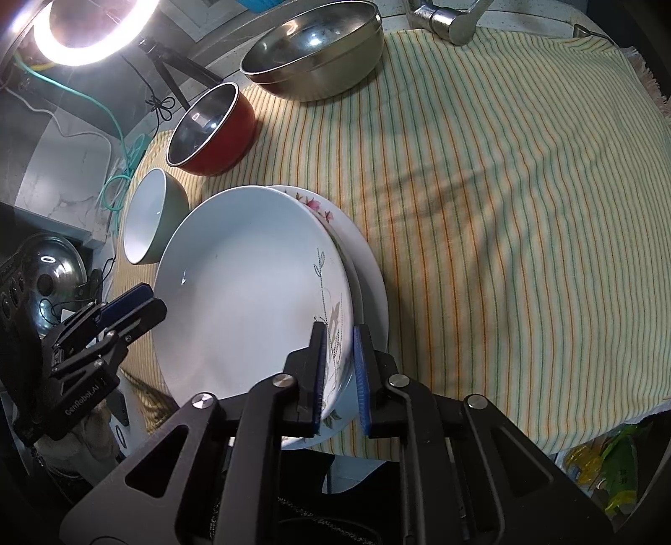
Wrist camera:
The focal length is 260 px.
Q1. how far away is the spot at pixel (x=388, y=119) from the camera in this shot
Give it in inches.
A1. 7.7 in

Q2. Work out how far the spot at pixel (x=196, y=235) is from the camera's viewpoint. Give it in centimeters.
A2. 18.7 cm

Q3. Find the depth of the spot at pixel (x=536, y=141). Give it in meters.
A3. 0.145 m

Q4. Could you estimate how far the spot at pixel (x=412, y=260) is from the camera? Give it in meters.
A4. 0.171 m

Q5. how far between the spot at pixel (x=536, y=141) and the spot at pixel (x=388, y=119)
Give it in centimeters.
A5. 13.0 cm

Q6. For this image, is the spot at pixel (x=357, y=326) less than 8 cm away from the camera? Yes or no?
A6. no

